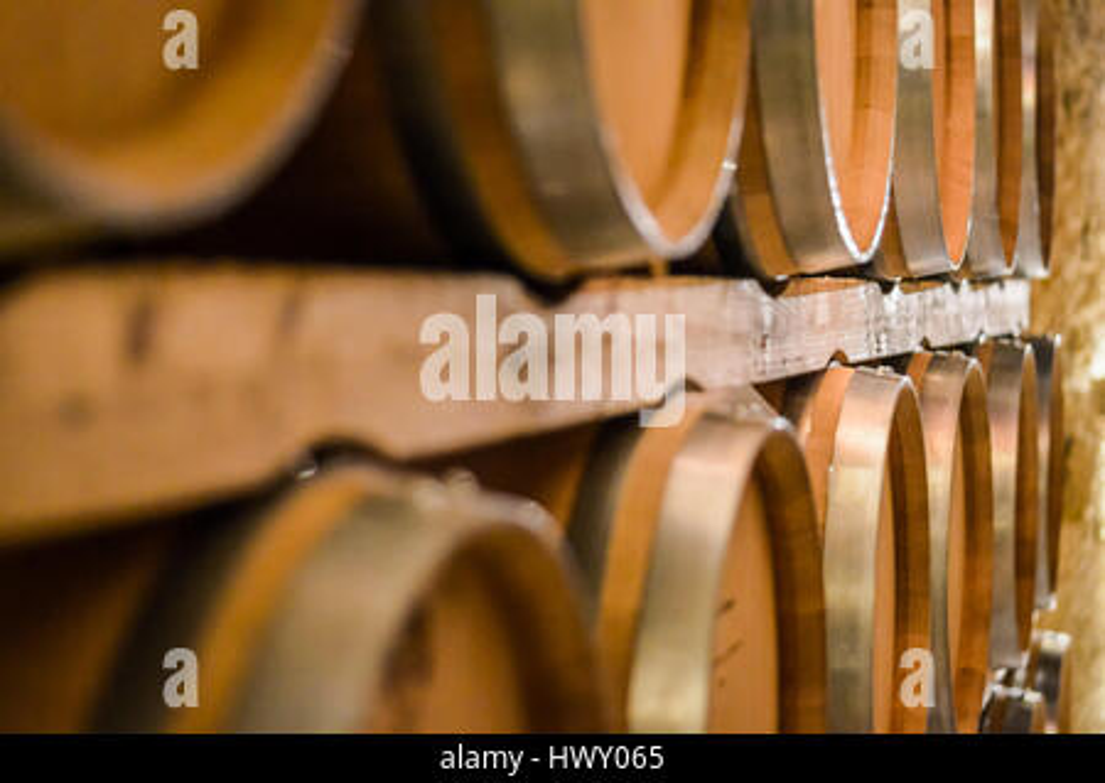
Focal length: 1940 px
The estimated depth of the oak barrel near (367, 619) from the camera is 1.7 m.
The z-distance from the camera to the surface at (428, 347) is 2.0 m.
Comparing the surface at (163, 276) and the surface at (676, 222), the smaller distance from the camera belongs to the surface at (163, 276).
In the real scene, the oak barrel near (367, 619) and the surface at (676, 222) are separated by 0.9 m, point to point.
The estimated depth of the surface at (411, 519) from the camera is 1.8 m.
